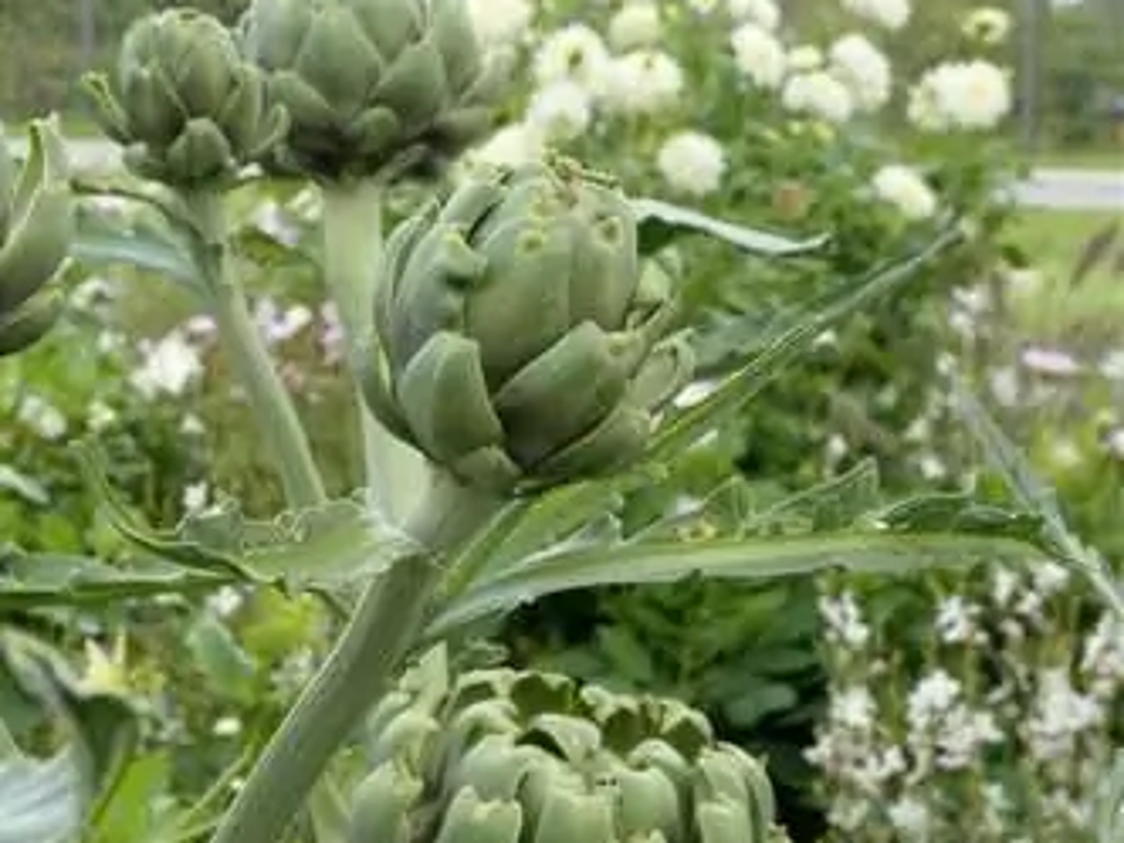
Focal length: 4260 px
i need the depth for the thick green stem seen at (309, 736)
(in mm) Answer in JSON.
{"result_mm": 936}
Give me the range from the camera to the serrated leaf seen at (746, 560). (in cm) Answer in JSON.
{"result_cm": 99}
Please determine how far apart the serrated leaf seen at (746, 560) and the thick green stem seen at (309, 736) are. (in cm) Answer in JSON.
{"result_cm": 12}
